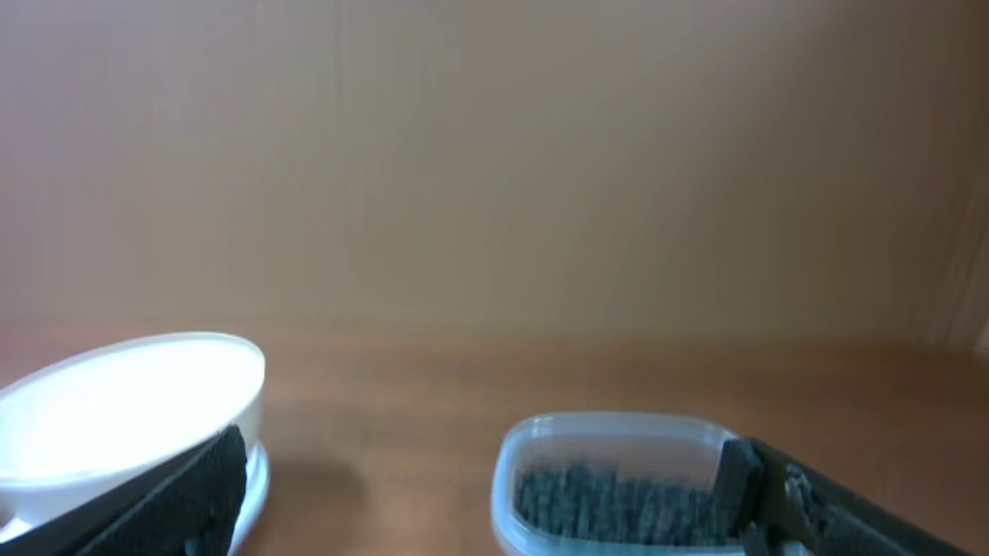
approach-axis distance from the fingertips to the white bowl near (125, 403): 23.3 centimeters
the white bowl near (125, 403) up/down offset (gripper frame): Down: 17.6 centimeters
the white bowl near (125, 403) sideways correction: Left: 28.1 centimeters
